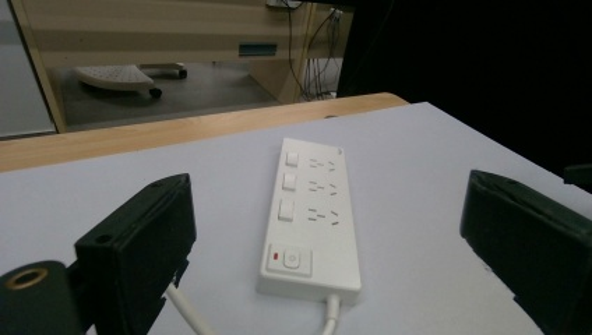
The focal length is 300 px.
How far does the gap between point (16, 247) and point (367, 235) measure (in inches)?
12.57

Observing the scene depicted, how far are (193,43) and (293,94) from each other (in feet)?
2.19

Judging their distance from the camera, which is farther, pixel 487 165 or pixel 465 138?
pixel 465 138

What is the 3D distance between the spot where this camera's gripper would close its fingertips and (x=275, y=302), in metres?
0.17

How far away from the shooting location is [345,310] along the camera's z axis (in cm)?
25.5

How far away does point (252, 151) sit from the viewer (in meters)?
0.41

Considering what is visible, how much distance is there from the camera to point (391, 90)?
1.37 meters

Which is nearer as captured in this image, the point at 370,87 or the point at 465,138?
the point at 465,138

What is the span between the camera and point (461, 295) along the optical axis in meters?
0.29

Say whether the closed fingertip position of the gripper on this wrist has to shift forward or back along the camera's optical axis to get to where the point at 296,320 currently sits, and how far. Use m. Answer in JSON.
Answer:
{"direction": "forward", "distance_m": 0.128}

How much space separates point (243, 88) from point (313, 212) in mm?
1923

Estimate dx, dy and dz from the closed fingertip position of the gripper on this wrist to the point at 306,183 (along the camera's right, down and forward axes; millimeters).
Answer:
(2, 12, 229)

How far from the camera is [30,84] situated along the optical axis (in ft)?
3.55

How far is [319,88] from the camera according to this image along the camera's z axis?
2.03 meters

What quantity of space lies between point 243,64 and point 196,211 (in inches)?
91.91

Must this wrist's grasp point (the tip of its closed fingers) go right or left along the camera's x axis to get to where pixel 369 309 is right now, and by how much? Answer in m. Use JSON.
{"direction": "right", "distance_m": 0.053}

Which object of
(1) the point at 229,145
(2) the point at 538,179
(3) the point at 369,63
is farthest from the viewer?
(3) the point at 369,63

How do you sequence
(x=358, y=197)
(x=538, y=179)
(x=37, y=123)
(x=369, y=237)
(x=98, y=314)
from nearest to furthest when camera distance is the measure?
(x=98, y=314) < (x=369, y=237) < (x=358, y=197) < (x=538, y=179) < (x=37, y=123)

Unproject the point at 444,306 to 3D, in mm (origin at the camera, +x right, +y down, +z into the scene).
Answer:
(138, 128, 275)

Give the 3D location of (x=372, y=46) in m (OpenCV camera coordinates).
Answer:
(0.364, -0.567, 1.420)

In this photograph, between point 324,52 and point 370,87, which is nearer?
point 370,87

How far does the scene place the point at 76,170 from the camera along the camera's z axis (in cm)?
32.8

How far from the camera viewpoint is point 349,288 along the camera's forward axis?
0.25 m

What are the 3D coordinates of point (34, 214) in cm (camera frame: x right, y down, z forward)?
(-23.9, 4.3, 27.5)

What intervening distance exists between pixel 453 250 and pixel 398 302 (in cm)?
10.9

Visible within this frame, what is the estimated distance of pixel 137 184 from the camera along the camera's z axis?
0.33m

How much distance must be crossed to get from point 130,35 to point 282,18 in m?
0.73
